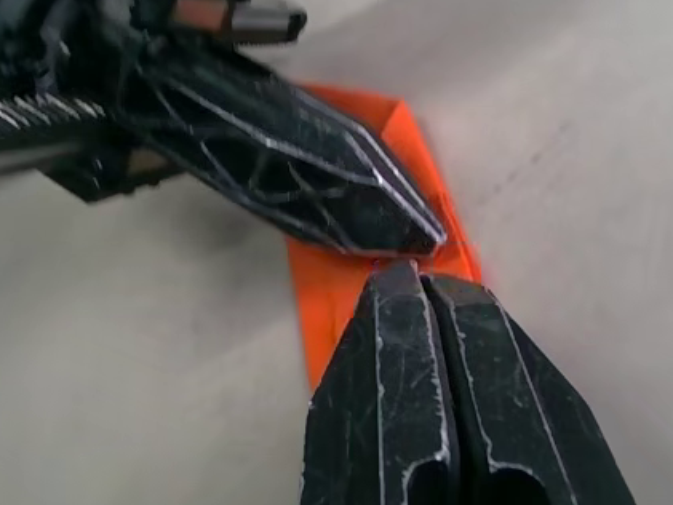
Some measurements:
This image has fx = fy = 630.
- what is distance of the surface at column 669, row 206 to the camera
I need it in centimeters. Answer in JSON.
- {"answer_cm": 10.6}
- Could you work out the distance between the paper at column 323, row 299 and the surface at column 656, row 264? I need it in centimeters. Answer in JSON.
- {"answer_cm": 6.3}
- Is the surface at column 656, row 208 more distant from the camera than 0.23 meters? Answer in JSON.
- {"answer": false}
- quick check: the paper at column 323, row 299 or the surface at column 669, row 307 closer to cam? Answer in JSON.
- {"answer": "surface at column 669, row 307"}
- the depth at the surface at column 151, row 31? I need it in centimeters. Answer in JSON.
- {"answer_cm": 12.1}
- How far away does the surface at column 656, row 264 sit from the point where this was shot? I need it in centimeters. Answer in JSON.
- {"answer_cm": 10.3}
